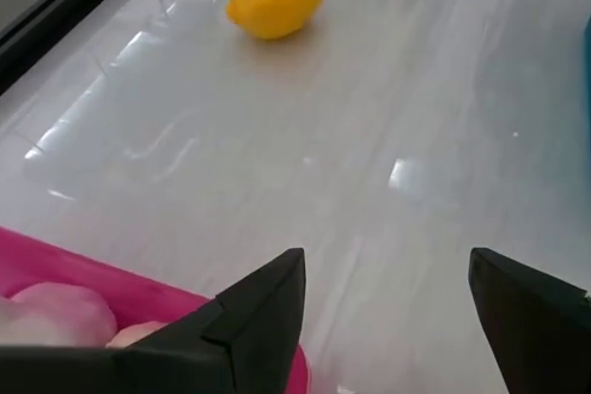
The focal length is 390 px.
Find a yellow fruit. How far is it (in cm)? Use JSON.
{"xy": [270, 10], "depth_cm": 26.1}
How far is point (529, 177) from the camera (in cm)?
22.9
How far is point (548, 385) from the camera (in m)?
0.071
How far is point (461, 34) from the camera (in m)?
0.293
